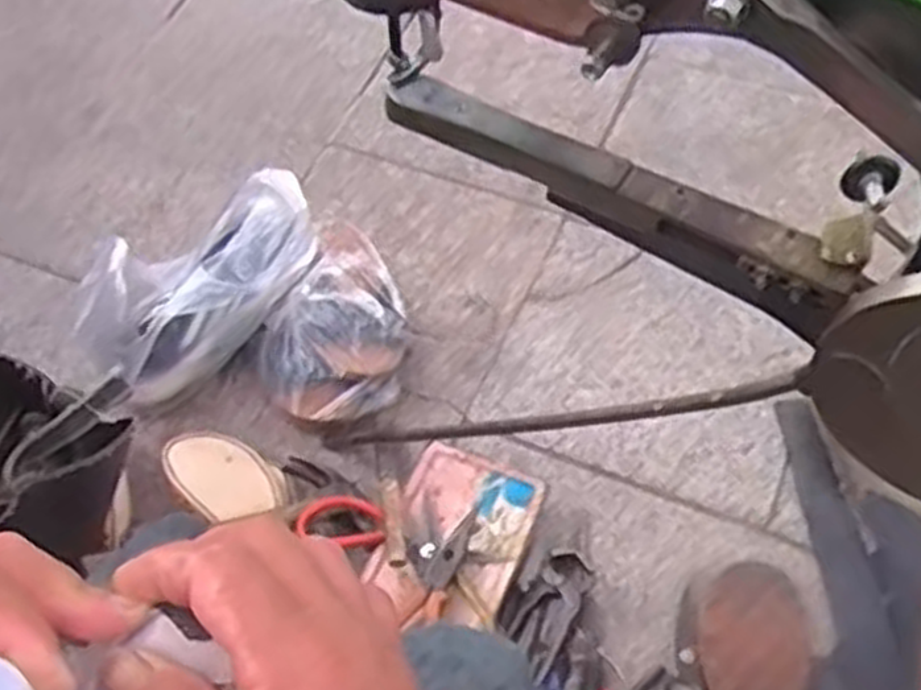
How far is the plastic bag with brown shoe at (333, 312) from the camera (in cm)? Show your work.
Opposite edges: (335, 222), (335, 425)
Actual span across the view ≈ 20.8 cm
Span in pixels = 425 − 222 = 203 px
Focal length ≈ 1040 px
Depth = focal length × actual span ÷ span in pixels = 1040 × 20.8 ÷ 203 = 106.6 cm
